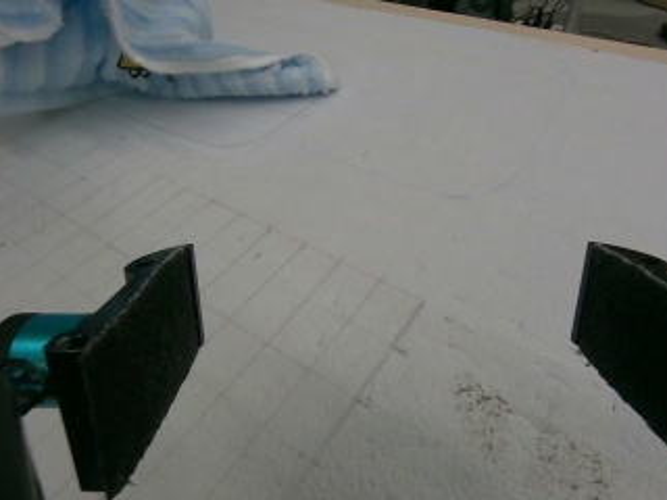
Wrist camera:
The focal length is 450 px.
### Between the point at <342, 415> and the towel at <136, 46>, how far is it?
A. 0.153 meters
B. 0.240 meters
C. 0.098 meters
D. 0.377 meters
B.

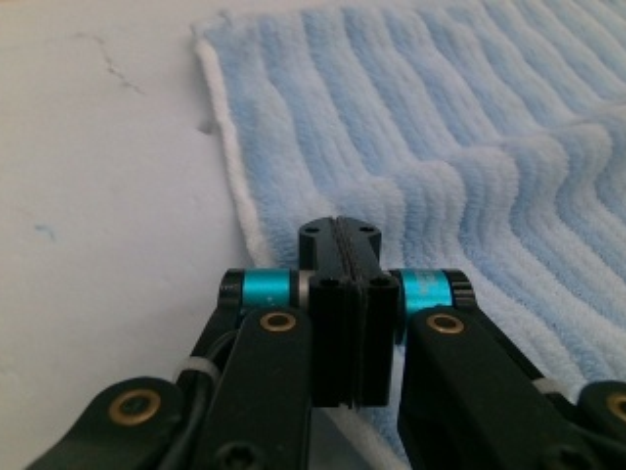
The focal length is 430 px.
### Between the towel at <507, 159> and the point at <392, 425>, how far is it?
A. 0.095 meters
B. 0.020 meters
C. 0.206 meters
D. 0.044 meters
A.

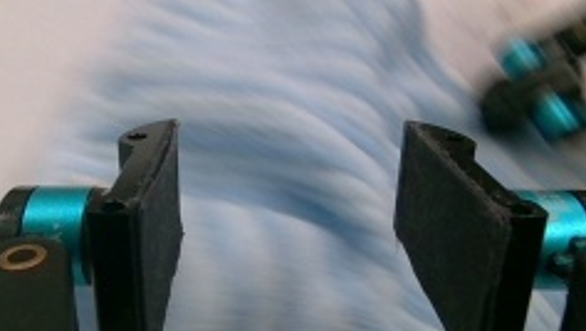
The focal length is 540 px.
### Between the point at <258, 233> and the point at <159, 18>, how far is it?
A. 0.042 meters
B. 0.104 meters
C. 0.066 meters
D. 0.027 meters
B.

